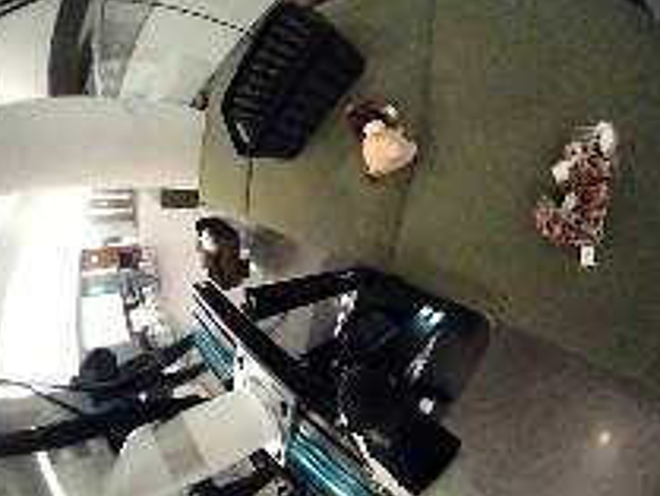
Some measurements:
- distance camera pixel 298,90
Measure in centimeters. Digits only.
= 44.2
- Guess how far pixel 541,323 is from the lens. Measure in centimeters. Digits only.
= 29.1
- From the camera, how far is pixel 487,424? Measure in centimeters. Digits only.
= 70.5
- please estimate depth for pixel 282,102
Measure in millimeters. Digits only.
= 451
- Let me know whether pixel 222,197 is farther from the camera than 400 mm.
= yep
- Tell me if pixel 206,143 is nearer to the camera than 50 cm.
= nope
